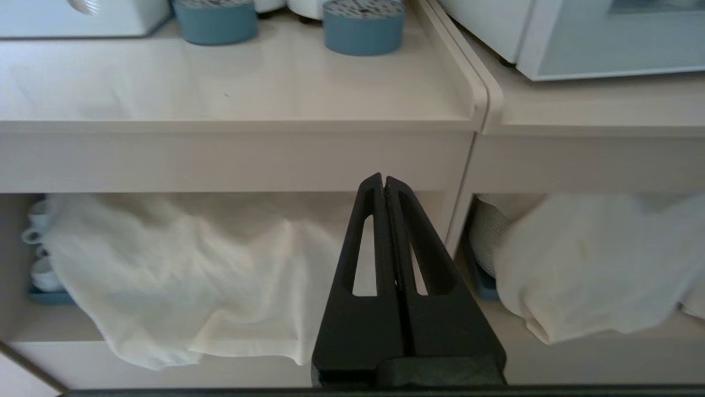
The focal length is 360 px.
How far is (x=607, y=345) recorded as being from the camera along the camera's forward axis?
747 millimetres

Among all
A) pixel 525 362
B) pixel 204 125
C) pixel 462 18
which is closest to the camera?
pixel 204 125

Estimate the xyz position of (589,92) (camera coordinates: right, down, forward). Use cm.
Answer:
(28.8, -12.8, 43.3)

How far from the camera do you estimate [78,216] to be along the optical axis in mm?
693

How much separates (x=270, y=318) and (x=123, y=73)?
48.9cm

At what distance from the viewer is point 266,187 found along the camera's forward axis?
44.1 centimetres

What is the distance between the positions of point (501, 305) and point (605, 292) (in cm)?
19.6

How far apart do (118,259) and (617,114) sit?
0.830 meters

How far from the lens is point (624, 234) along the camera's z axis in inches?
25.24

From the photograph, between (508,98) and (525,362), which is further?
(525,362)

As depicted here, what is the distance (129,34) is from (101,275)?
0.454 metres

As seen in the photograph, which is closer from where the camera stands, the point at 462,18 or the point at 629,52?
the point at 629,52

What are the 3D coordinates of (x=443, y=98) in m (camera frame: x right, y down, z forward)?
(0.104, -0.116, 0.413)

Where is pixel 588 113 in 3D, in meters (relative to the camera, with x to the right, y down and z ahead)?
(0.262, -0.094, 0.395)

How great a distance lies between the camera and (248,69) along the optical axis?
473mm

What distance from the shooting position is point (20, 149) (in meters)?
0.394

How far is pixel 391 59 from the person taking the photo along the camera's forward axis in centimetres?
50.2

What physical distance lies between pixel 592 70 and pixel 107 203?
84.0 centimetres

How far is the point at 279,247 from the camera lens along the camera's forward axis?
0.658m

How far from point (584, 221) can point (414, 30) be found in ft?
1.465

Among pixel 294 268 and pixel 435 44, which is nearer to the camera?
pixel 435 44

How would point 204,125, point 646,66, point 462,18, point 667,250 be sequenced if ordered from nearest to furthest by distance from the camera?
1. point 204,125
2. point 646,66
3. point 462,18
4. point 667,250

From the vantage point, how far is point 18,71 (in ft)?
1.517
